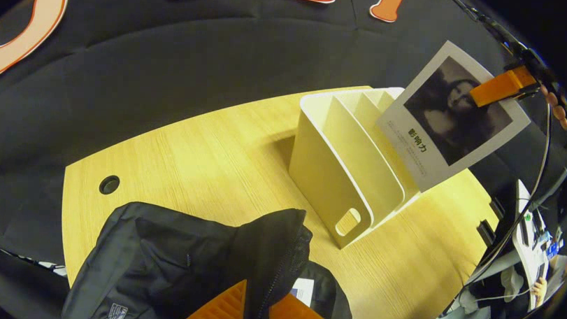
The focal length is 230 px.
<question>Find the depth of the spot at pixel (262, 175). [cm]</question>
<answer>47.4</answer>
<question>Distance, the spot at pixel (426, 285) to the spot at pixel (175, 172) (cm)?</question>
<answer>62.5</answer>
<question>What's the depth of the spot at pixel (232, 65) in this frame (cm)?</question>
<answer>48.4</answer>
